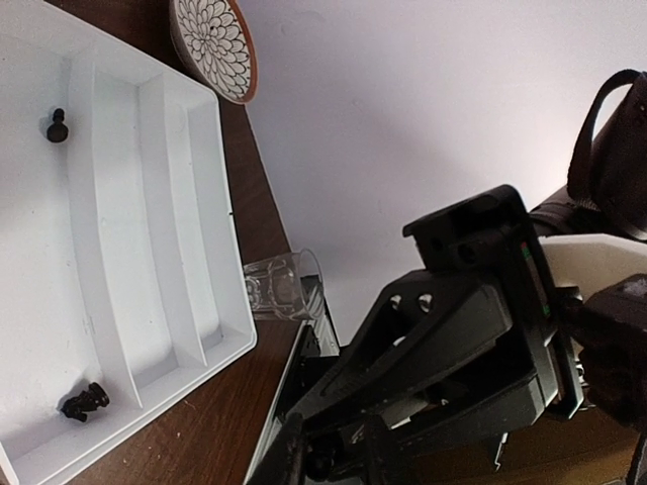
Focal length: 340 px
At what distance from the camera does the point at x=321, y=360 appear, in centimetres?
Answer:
50.9 centimetres.
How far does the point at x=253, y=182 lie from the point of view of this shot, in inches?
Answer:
18.9 inches.
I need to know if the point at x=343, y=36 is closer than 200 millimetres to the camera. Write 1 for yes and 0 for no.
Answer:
0
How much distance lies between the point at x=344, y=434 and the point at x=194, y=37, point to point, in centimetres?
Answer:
44.3 centimetres.
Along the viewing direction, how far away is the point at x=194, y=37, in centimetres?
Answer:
34.3 centimetres.
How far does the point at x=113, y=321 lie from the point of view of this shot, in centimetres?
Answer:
17.8 centimetres.
